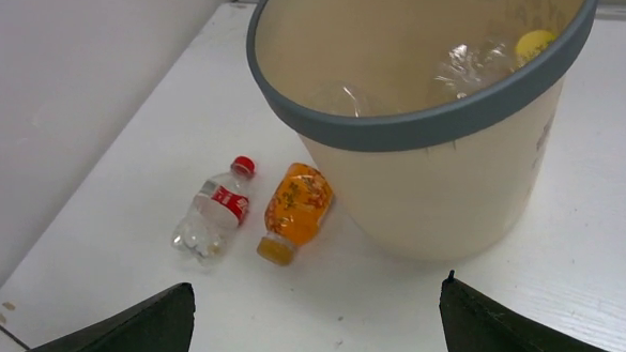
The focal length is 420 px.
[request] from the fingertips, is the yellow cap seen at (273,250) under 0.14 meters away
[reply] No
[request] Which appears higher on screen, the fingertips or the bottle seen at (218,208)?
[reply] The bottle seen at (218,208)
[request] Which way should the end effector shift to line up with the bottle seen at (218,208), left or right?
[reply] Left
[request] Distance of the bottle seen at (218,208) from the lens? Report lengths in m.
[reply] Roughly 0.52 meters
